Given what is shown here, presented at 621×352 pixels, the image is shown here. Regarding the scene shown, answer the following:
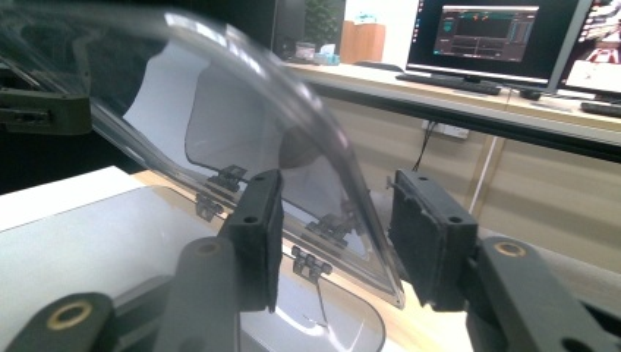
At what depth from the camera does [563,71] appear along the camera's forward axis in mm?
1239

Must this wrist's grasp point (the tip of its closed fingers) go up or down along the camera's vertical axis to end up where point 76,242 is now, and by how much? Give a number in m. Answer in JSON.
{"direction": "down", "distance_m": 0.045}

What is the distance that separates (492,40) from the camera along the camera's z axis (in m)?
1.35

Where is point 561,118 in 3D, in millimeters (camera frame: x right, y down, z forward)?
(804, -183, 1008)

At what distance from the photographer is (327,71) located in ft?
4.90

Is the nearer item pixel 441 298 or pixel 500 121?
pixel 441 298

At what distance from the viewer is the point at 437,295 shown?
74 mm

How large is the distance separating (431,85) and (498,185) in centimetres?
49.9

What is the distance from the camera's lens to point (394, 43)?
12.869 ft

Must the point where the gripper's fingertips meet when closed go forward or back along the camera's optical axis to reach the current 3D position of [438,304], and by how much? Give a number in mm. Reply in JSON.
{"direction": "back", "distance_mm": 38}

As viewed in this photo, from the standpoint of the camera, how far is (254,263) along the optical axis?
73 mm

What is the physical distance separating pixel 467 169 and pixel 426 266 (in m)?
1.30

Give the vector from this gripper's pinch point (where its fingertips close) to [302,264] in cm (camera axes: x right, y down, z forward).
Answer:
(-1.4, 5.0, 8.8)

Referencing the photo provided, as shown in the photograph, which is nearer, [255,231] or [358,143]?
[255,231]

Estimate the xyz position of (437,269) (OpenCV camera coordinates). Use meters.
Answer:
(0.029, 0.021, 0.072)

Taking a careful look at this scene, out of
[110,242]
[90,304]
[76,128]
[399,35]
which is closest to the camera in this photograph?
[90,304]

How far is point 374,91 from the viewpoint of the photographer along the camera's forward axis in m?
1.06

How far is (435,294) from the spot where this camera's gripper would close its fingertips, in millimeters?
49

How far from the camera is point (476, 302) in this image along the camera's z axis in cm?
6.8

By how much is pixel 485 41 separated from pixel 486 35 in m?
0.02

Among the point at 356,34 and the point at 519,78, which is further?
the point at 356,34

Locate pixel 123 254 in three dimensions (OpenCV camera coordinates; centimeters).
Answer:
(-16.3, 6.9, 27.7)

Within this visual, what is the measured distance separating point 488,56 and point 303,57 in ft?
3.23

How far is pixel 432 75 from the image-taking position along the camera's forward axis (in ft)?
5.06

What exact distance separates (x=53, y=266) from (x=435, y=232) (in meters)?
0.28

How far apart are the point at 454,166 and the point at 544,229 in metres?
0.39

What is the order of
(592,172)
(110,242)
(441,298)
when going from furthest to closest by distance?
(592,172), (110,242), (441,298)
